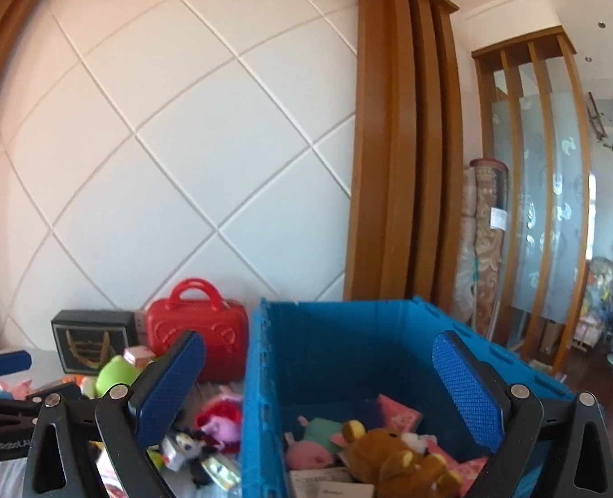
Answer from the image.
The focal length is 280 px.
What's the camera-distance offset of the point at (x=500, y=264) beyond the point at (x=188, y=408)? (in millimetres) 520
How far would I have to move to get from the point at (x=278, y=112) to the point at (x=311, y=363) in a straight line? (in millimetres) 759
From the camera's viewpoint, is the point at (x=413, y=237) closer in than the point at (x=311, y=363)? True or false? False.
which one closer to camera, the point at (x=324, y=359) or the point at (x=278, y=112)? point at (x=324, y=359)
At what distance from the camera does the point at (x=225, y=49) appear? (in millimetres) 721
What's the distance between the point at (x=225, y=49) and the point at (x=500, y=264)? (in millimetres) 1449
Measure the straight-line distance from the point at (x=188, y=408) to the point at (x=413, y=237). (in millimetres) 896
